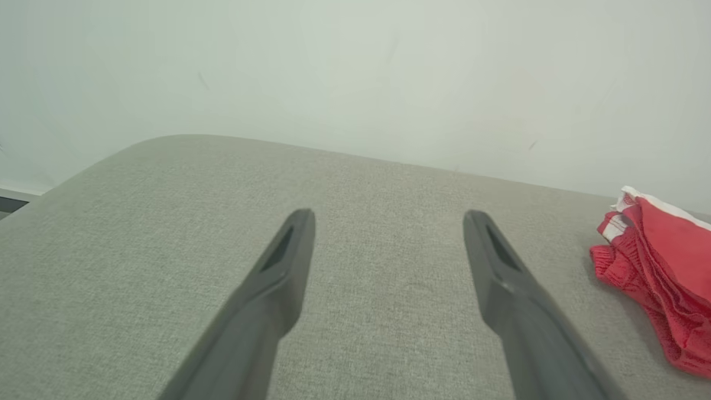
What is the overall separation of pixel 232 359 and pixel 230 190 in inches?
13.00

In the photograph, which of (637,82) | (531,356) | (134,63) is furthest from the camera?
(134,63)

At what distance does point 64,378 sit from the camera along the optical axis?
203mm

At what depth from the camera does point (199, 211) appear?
342 mm

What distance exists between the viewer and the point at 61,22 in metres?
0.643

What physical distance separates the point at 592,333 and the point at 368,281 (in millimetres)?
164

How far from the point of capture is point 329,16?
1.931 feet

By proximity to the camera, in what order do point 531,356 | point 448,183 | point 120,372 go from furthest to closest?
point 448,183, point 120,372, point 531,356

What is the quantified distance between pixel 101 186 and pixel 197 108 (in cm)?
34.6

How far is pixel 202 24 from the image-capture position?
616 mm

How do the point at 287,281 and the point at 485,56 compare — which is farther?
the point at 485,56

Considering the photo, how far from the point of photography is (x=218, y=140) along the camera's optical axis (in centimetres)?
51.7

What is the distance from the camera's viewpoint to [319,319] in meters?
0.246

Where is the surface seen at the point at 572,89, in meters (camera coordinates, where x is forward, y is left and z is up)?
(0.589, -0.358, 0.184)

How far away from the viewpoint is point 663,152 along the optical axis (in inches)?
24.17

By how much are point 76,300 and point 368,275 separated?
199 mm

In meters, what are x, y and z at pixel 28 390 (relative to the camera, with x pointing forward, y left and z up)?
(0.196, 0.176, -0.103)

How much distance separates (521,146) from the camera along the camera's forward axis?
64.4 centimetres

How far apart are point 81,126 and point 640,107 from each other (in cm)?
102.0

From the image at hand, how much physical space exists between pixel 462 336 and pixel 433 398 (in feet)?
0.160

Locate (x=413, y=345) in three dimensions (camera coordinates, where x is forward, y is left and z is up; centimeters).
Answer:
(23.2, -3.8, -9.3)

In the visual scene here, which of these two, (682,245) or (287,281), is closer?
(287,281)
